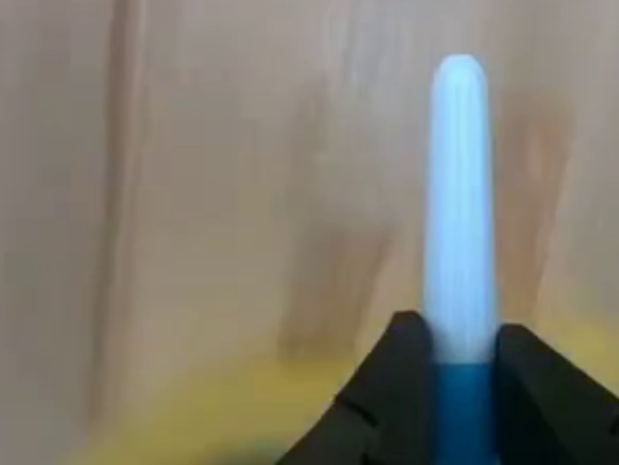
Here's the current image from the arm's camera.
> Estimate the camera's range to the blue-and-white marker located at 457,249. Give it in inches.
4.0
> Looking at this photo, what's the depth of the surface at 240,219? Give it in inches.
8.5
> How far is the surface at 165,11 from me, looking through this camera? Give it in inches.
8.0
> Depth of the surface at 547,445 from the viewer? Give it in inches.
2.7
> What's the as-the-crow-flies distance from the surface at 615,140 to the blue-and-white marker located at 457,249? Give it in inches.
5.7
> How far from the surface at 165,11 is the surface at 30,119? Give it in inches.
2.0
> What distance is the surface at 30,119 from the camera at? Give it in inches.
8.1
